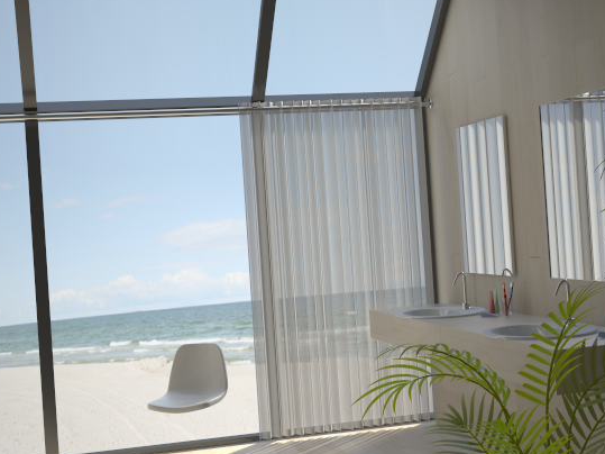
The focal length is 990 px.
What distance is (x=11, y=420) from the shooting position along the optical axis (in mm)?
15684

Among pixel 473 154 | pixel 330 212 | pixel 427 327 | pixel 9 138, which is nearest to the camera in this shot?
pixel 427 327

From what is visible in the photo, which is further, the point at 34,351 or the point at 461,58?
the point at 34,351

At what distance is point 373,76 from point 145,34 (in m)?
3.79

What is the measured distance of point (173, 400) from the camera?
564 cm

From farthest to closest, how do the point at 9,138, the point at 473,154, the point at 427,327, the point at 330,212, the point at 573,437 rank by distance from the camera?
1. the point at 9,138
2. the point at 330,212
3. the point at 473,154
4. the point at 427,327
5. the point at 573,437

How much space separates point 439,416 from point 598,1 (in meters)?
2.91

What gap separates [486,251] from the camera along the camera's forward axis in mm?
5647

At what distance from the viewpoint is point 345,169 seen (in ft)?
20.5

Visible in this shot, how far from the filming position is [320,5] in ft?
53.9

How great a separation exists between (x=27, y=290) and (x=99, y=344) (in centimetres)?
142

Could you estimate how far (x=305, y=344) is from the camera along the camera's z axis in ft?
20.3

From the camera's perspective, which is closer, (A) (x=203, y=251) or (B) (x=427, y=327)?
(B) (x=427, y=327)

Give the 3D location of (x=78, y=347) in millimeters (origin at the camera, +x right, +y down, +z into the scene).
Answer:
(-3587, 1929, 15989)

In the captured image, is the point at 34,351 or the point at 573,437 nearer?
the point at 573,437

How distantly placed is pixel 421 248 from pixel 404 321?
950mm

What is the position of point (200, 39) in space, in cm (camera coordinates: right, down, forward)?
(-168, -307, 1635)

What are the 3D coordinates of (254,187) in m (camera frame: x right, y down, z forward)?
(-0.30, -0.24, 6.11)

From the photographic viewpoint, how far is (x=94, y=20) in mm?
16118

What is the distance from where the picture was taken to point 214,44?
16384 millimetres

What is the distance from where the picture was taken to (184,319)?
16301 millimetres

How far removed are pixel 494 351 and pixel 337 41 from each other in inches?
494

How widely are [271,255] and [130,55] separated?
1077cm
